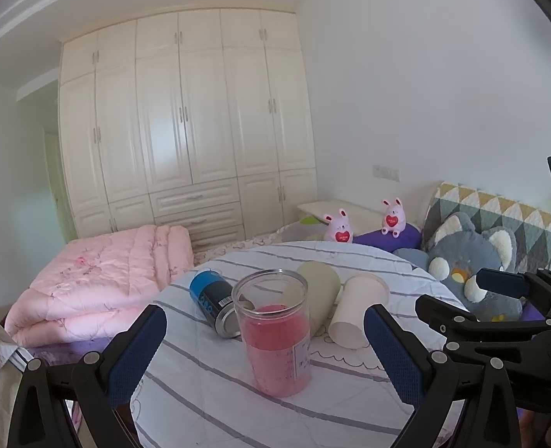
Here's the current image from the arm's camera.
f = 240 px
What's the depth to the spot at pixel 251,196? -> Looks like 7.1 ft.
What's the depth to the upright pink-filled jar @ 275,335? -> Its depth is about 0.6 ft.
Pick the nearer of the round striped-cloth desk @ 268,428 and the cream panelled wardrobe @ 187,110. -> That's the round striped-cloth desk.
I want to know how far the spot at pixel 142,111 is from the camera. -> Estimated at 5.3 ft.
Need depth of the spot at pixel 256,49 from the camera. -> 5.9 ft or so.
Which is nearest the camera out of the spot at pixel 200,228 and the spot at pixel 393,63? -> The spot at pixel 393,63, I think.
